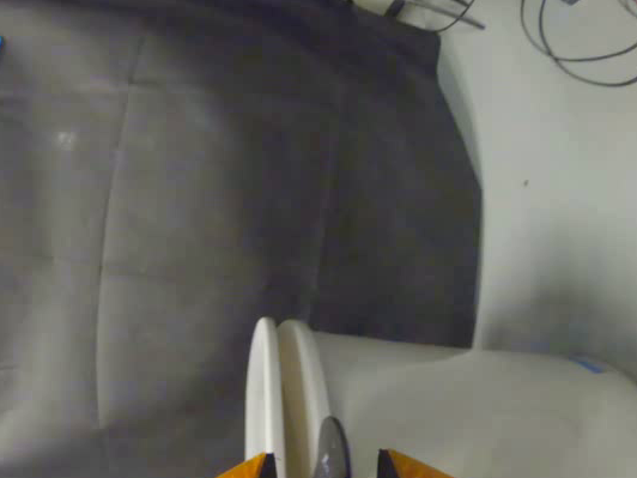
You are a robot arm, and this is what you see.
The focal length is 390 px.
[request] am i right that pixel <365, 221> is further from camera than pixel <580, 50>
(Y/N)
[reply] Y
[request] What's the depth to pixel <267, 213>? Answer in centimetres.
[reply] About 52.1 cm
[request] quick check: pixel <523, 200> or pixel <350, 97> closer to cam?
[reply] Pixel <523, 200>
[request] So how far away from us is pixel <244, 224> in this picture? Answer in centimetres.
[reply] About 51.6 cm
[request] Less than 60 cm from the camera: is that where pixel <83, 236> is? (Y/N)
[reply] Y
